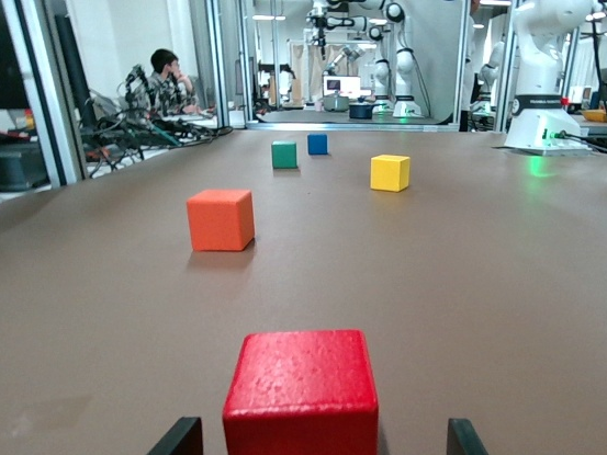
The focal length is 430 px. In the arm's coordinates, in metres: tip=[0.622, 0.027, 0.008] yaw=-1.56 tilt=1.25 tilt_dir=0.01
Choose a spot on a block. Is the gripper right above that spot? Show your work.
Block: pixel (301, 405)
Going straight down, the gripper lands at: (325, 428)
Error right in the image ≈ -0.005 m
Error up in the image ≈ -0.021 m (as if seen from straight overhead; perspective puts the point's pixel above the landing spot)
Image right, in the arm's axes = (cos(yaw), sin(yaw)) = (cos(-1.56), sin(-1.56)) = (0.011, -1.000)
Image up, in the arm's axes = (-sin(yaw), cos(yaw)) = (1.000, 0.011)
Move = error right × image right + error up × image up = -0.005 × (0.011, -1.000) + (-0.021) × (1.000, 0.011) = (-0.021, 0.005) m
Target = tip + move = (0.622, 0.027) + (-0.021, 0.005) = (0.601, 0.032) m
Length of the move = √((-0.021)² + 0.005²) = 0.022 m
Lined up (within 0.02 m)? 0.022 ≥ 0.02, so no
